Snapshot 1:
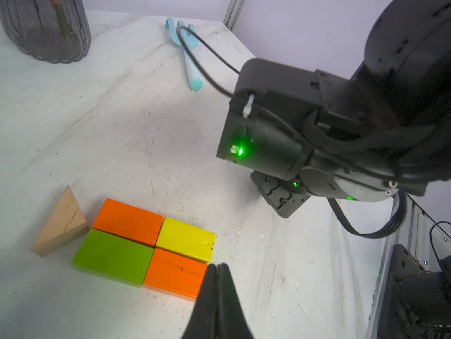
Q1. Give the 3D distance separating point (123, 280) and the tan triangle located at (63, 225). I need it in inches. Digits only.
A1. 2.7

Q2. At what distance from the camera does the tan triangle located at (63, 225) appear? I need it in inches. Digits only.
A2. 6.5

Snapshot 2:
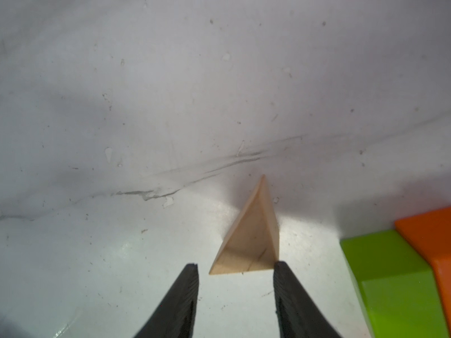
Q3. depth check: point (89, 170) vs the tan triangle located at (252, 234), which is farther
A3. point (89, 170)

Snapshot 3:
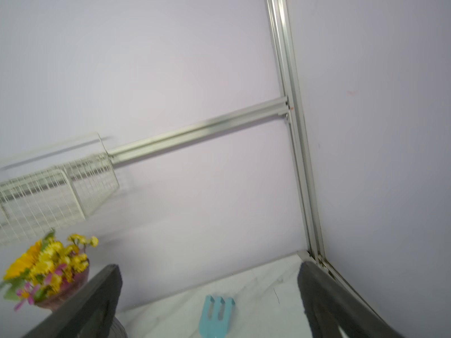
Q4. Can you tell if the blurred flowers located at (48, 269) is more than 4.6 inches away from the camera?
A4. yes

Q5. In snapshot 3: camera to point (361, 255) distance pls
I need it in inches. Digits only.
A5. 16.3

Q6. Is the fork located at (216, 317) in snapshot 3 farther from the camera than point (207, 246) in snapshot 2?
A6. yes

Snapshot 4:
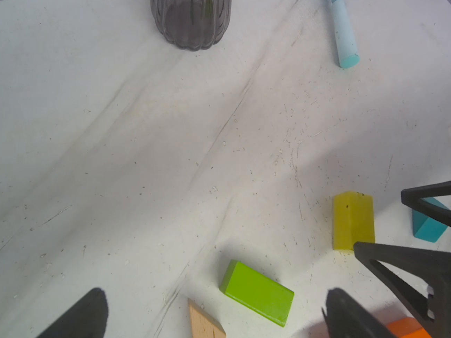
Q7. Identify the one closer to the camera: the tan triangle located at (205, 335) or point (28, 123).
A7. tan triangle located at (205, 335)

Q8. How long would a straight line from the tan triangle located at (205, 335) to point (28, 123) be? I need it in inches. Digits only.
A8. 10.6

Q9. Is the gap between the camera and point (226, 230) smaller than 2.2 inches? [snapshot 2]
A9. no

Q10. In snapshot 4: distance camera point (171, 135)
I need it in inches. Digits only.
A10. 10.8

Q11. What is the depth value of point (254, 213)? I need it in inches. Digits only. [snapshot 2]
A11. 3.7

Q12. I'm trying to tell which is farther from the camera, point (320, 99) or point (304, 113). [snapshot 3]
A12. point (304, 113)

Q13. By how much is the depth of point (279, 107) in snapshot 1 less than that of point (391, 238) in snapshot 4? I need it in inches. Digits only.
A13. 6.7

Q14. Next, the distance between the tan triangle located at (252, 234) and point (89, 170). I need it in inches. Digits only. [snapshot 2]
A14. 5.3

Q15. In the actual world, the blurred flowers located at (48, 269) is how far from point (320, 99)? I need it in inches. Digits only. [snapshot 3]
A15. 22.6

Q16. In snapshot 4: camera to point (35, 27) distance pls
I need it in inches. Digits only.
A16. 11.1

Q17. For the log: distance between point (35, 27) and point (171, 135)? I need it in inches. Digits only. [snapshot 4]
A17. 8.4

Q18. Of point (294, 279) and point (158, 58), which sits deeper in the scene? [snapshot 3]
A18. point (294, 279)

